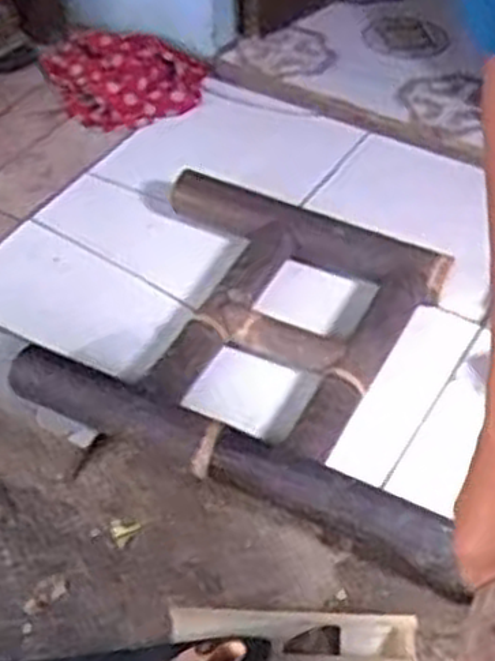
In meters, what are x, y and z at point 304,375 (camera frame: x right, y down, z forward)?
(0.084, 0.067, 1.435)

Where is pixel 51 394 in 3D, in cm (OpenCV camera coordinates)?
(-27.6, 9.2, 139.8)

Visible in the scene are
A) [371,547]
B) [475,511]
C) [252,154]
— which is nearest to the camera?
[475,511]

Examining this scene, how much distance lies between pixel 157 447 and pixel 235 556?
7.48 inches

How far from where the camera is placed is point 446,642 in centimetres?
119.6

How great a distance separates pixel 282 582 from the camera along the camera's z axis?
4.249 ft

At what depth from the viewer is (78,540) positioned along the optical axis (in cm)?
131.5

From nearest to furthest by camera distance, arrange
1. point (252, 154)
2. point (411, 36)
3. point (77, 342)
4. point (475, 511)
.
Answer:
point (475, 511) < point (77, 342) < point (252, 154) < point (411, 36)

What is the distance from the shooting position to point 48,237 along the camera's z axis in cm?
162.2

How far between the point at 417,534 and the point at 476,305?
46.6 cm

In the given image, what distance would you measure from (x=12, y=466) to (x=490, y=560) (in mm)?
958

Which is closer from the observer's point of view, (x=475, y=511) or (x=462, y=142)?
(x=475, y=511)

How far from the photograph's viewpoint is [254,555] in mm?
1318

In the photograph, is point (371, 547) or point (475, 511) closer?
point (475, 511)

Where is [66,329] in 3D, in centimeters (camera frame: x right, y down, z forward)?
(-26.9, -0.1, 147.5)

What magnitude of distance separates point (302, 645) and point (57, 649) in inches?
12.06

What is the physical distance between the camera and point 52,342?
1456 millimetres

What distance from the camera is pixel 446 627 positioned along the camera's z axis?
1.20m

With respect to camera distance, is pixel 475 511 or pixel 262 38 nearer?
pixel 475 511

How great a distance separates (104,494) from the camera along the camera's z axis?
4.437 ft

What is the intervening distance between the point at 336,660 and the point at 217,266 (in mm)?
660

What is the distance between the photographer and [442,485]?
1.43m

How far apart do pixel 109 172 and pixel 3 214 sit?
19.9cm
